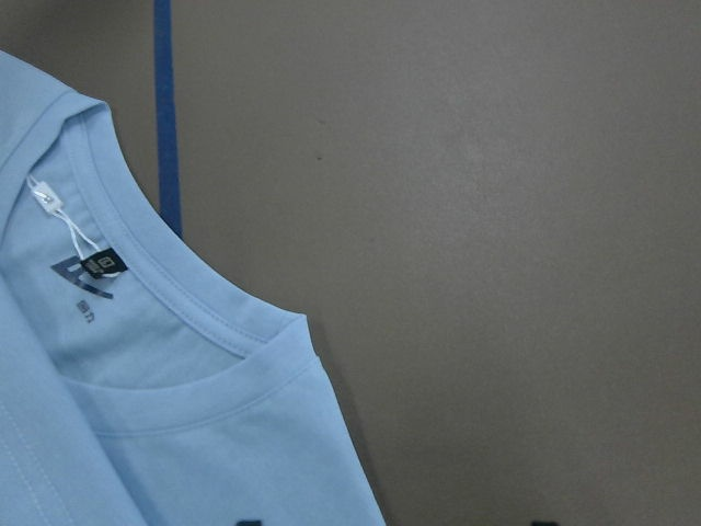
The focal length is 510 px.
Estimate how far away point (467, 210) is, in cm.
23.1
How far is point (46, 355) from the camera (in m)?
0.22
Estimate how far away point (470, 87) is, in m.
0.26
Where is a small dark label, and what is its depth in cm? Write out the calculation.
Location: (105, 262)
Edges: (87, 271), (119, 258)
Size in the image = sqrt((119 - 87)^2 + (271 - 258)^2) = 35 px
Real size: about 1.5 cm
Distance from the camera = focal length * real size / size in the image = 510 * 1.5 / 35 = 21.9 cm
